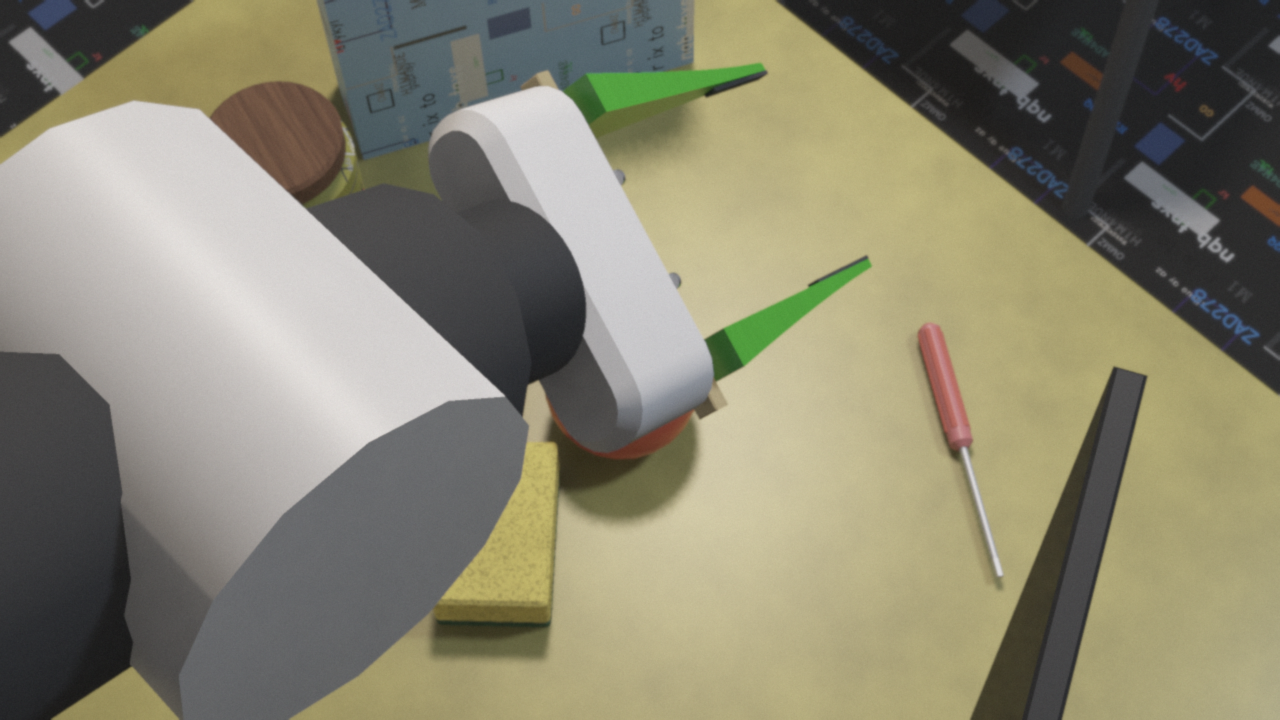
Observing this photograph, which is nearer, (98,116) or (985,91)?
(98,116)

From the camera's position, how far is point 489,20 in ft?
3.383

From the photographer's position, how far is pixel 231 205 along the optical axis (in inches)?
17.44

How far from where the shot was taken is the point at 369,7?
990mm

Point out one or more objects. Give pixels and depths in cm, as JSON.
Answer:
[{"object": "screwdriver", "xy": [954, 418], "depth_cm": 100.1}]

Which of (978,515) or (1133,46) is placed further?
(1133,46)

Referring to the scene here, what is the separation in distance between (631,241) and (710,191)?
1.743 ft

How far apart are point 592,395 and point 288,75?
0.638 metres

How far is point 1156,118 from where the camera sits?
214.5 cm

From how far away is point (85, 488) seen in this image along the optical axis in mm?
408

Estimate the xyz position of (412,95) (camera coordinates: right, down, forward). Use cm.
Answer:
(-12.3, -14.3, 106.3)

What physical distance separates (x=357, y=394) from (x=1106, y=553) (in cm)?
64.2

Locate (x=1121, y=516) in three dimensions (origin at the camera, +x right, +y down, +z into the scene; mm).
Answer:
(241, 78, 988)

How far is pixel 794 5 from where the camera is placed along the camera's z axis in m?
2.228

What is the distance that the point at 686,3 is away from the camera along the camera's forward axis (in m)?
1.076

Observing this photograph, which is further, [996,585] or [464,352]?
[996,585]

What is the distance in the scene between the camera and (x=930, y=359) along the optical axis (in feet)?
3.345

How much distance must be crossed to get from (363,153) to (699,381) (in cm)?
57.3
